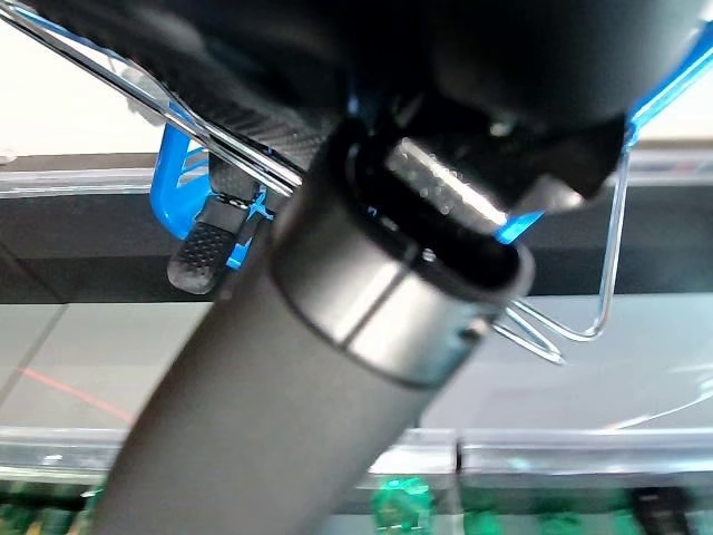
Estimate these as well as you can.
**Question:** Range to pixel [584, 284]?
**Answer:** 72.2 centimetres

